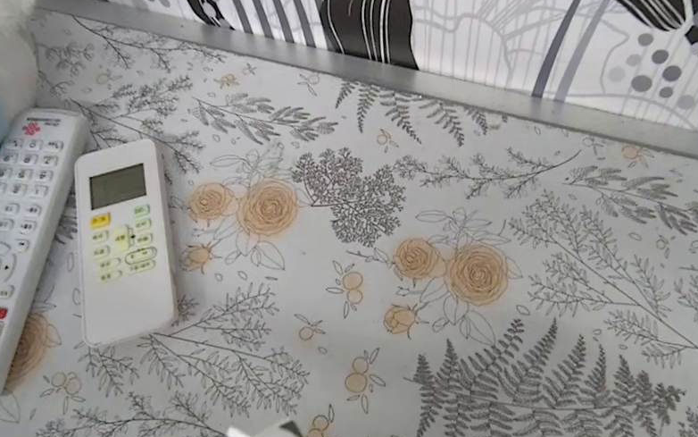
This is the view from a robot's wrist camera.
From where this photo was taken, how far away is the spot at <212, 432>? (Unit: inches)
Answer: approx. 14.0 in
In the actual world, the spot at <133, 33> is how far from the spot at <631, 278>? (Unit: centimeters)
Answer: approx. 40.7 cm
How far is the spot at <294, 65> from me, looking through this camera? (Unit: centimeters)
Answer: approx. 47.8 cm
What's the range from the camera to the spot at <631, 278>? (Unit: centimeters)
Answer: approx. 35.8 cm
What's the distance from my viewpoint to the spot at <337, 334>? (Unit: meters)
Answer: approx. 0.370 m
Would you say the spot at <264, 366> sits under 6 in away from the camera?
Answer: nope
